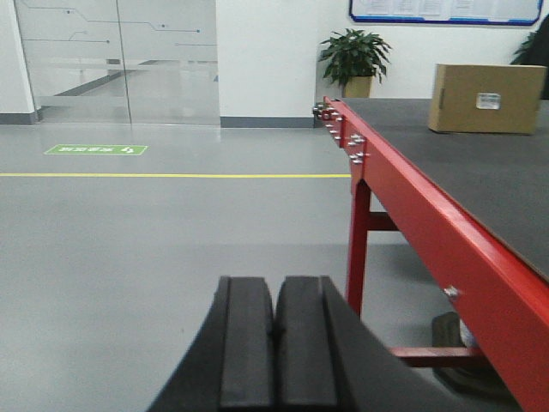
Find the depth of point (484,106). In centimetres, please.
Approx. 96.4 centimetres.
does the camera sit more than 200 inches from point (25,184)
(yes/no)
No.
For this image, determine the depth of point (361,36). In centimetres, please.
Approx. 391.4 centimetres.
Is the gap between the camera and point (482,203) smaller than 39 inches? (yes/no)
Yes.
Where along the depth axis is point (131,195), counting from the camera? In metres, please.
Approx. 2.533 metres.
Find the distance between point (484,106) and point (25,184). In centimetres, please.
Approx. 264.0 centimetres.
